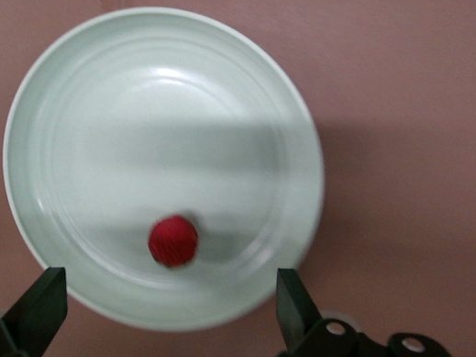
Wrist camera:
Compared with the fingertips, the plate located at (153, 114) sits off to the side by 16 mm to the left.
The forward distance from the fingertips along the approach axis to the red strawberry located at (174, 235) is 57 mm.
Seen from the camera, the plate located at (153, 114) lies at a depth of 226 mm.
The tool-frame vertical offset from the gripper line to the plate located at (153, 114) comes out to 73 mm up.
